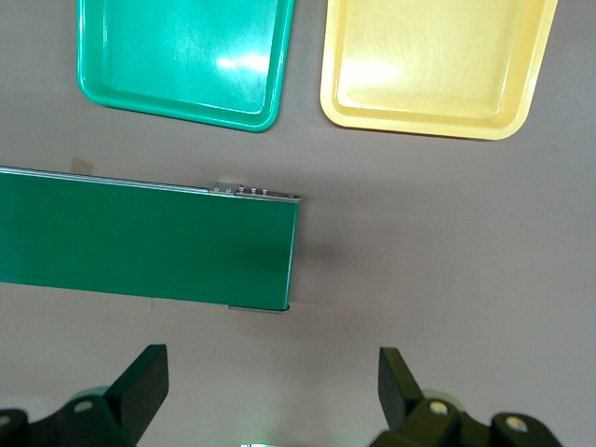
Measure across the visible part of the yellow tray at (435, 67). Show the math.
Actual span ≈ 26.3 cm
Edges: (322, 69), (538, 69)
Span in pixels = 538 − 322 = 216 px
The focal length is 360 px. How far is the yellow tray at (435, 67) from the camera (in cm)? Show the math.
Depth = focal length × actual span / span in pixels = 360 × 26.3 / 216 = 43.8 cm
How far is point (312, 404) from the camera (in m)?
0.61
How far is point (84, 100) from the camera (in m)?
0.47
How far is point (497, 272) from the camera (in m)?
0.54
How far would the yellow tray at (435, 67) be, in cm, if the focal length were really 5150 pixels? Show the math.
Depth = focal length × actual span / span in pixels = 5150 × 26.3 / 216 = 627.1 cm
